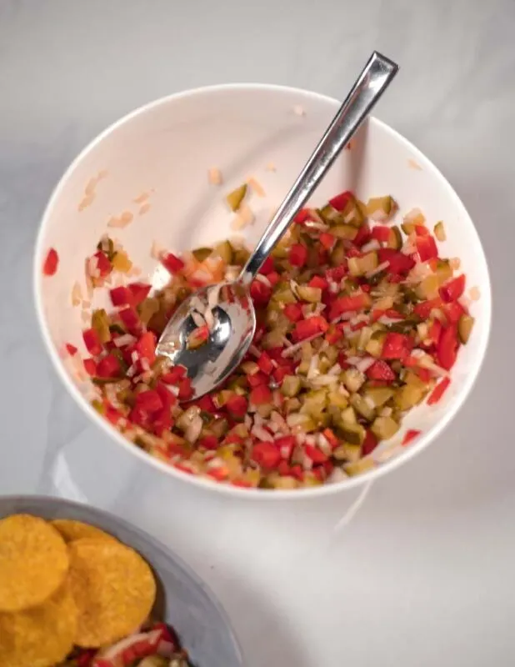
> How far from the camera would you say the white mixing bowl at (204, 218) is? Roughly is fine.
64 centimetres
> Along the viewing direction, how far away is the metal spoon? Roughly is fine.
60 centimetres
> How far does the round tortilla chip at (109, 590) lie from the point of view of this shot? Roughly is fine.
55 centimetres
> Report the depth value at pixel (2, 9). Roughly is fine.
69 centimetres
> Range to pixel (219, 92)? Roughly is fine.
58 centimetres
> From where the camera is, is pixel (396, 8) the more distant one compared to pixel (341, 438)?
yes
> Distance, the round tortilla chip at (109, 590) to the metal spoon at (237, 292)? Roughly is fine.
17 centimetres
